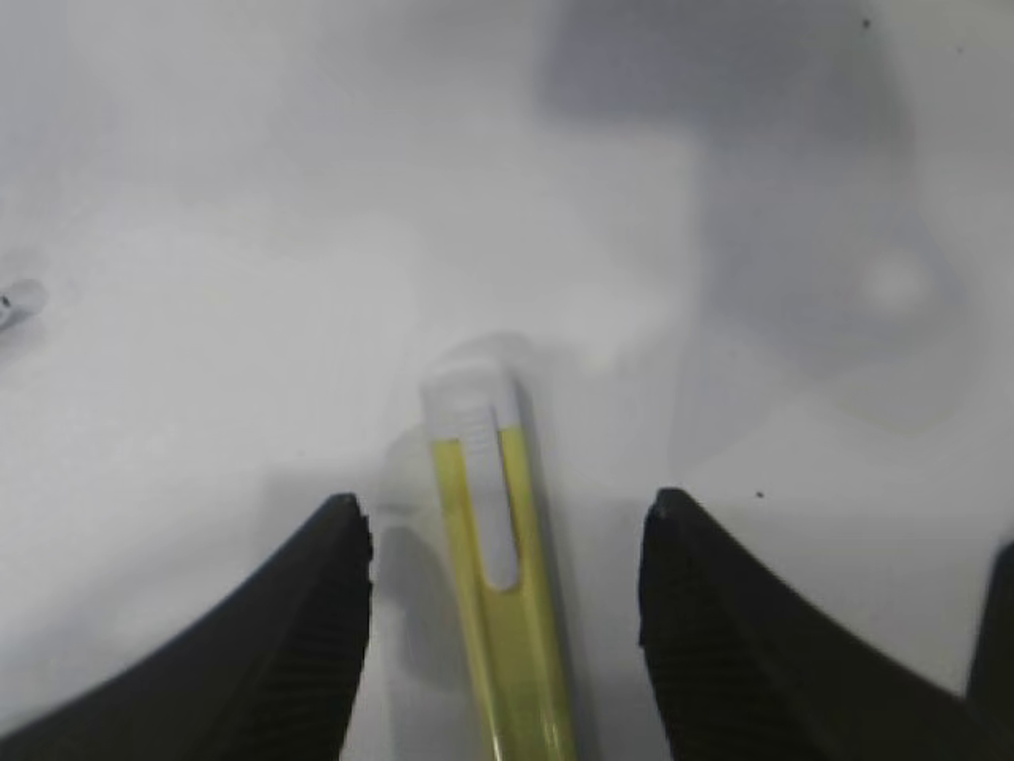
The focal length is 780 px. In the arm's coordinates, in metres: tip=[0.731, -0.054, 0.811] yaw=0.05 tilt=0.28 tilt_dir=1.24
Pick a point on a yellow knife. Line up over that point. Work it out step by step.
Yellow knife: pixel (504, 588)
Where the gripper would land: (497, 498)
Gap right in the picture: about 0.000 m
Gap up in the picture: about -0.015 m
Picture right, in the arm's axes = (cos(yaw), sin(yaw)) = (cos(0.05), sin(0.05)) = (0.999, 0.050)
Picture up, in the arm's axes = (-sin(yaw), cos(yaw)) = (-0.050, 0.999)
Move = gap right * picture right + gap up * picture up = 0.000 * (0.999, 0.050) + (-0.015) * (-0.050, 0.999) = (0.001, -0.015) m
Target = tip + move = (0.731, -0.054) + (0.001, -0.015) = (0.732, -0.069) m
Distance to move = sqrt(0.001^2 + (-0.015)^2) = 0.015 m
Lined up to begin with (within 0.02 m)? 0.015 < 0.02, so yes
